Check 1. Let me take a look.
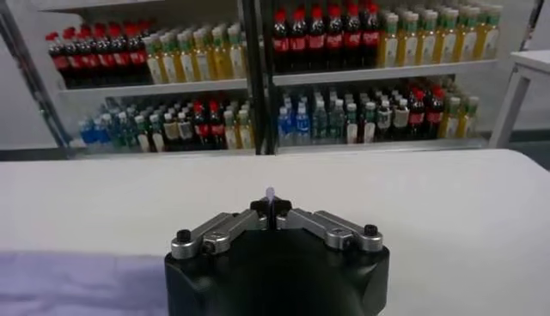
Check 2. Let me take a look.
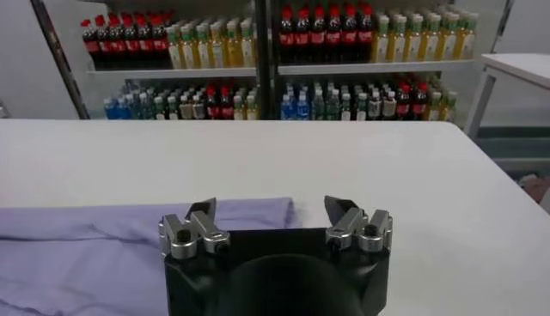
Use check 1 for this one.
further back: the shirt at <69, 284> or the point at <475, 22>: point at <475, 22>
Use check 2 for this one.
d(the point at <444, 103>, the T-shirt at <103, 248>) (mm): 1512
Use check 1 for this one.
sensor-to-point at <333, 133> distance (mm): 1297
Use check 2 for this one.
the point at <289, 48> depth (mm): 1340
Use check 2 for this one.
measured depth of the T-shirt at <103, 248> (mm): 347
